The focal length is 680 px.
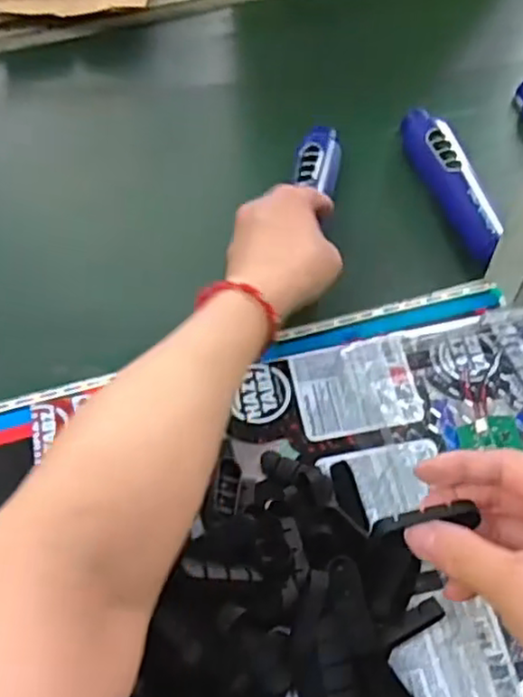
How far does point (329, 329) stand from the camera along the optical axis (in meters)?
0.481

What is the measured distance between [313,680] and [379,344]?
0.231m

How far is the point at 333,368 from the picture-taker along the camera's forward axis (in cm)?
46.5

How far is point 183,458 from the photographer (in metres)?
0.307

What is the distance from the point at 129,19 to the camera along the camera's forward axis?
74.2cm

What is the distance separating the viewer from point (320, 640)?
33.1 cm

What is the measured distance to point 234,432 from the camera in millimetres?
438

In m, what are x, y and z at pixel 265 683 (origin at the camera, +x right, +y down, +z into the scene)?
(0.002, 0.172, 0.328)

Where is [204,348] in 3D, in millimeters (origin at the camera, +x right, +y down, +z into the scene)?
(-28, 2, 339)

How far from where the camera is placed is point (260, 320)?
1.216 feet

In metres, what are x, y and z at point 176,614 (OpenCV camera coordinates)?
(-0.041, 0.129, 0.313)

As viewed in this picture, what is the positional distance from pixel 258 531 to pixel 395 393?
0.478 ft

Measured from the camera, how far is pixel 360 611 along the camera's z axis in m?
0.344

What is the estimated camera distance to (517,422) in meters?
0.440

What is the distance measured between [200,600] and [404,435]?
0.177m

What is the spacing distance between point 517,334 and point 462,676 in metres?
0.235

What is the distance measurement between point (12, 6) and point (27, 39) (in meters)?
0.032
